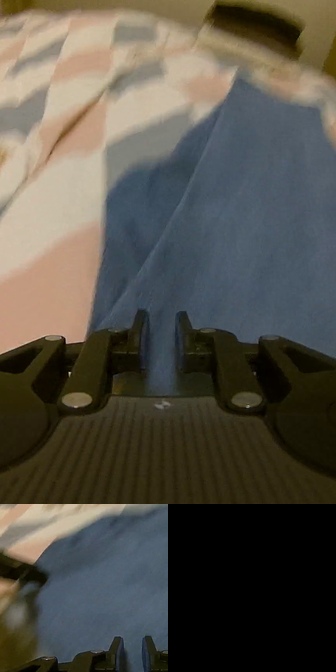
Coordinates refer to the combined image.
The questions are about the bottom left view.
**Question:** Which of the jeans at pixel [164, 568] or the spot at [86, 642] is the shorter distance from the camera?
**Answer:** the spot at [86, 642]

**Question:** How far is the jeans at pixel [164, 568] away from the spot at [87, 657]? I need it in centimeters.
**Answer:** 18.0 centimeters

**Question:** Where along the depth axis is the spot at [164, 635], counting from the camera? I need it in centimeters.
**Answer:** 17.9 centimeters

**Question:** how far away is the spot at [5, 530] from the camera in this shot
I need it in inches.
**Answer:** 18.0 inches

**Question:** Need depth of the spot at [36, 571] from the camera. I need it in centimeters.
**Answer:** 21.9 centimeters

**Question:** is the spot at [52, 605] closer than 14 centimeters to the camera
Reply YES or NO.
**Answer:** NO

